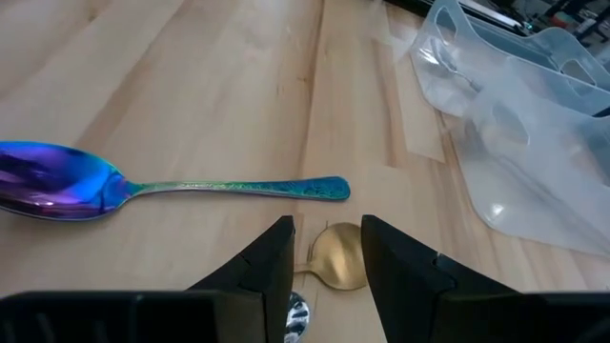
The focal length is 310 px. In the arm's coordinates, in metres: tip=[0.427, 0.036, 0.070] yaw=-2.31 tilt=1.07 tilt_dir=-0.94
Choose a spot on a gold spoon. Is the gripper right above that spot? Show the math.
Gold spoon: pixel (335, 255)
Where the gripper would land: (273, 294)
Offset right in the picture ≈ 0.033 m
Offset up in the picture ≈ 0.022 m
Picture right, in the arm's axes = (cos(yaw), sin(yaw)) = (cos(-2.31), sin(-2.31)) = (-0.674, -0.739)
Picture up, in the arm's axes = (-sin(yaw), cos(yaw)) = (0.739, -0.674)
Move = offset right × picture right + offset up × picture up = 0.033 × (-0.674, -0.739) + 0.022 × (0.739, -0.674) = (-0.006, -0.039) m
Target = tip + move = (0.427, 0.036) + (-0.006, -0.039) = (0.421, -0.003) m
Length of the move = √((-0.006)² + (-0.039)²) = 0.039 m
Lined up (within 0.02 m)? 0.039 ≥ 0.02, so no
